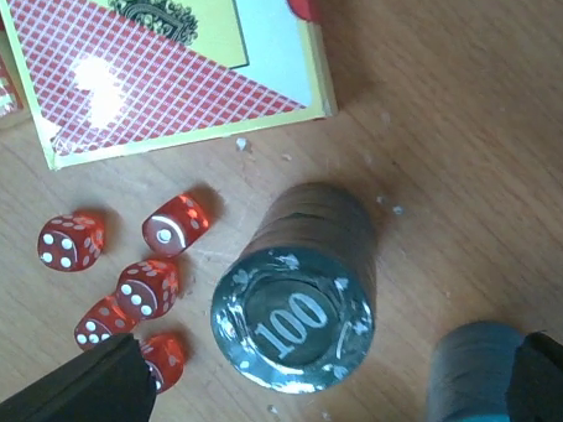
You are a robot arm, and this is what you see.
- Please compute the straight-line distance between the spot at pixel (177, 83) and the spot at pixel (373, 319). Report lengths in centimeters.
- About 8.5cm.
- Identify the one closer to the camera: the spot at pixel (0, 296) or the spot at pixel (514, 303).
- The spot at pixel (514, 303).
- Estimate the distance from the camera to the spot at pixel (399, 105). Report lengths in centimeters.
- About 14.6cm.
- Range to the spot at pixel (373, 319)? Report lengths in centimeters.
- About 11.1cm.
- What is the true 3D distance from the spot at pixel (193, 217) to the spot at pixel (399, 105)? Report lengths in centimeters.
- About 7.6cm.
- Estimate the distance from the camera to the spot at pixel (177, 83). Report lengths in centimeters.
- About 14.0cm.
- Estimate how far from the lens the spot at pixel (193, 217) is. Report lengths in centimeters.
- About 16.5cm.
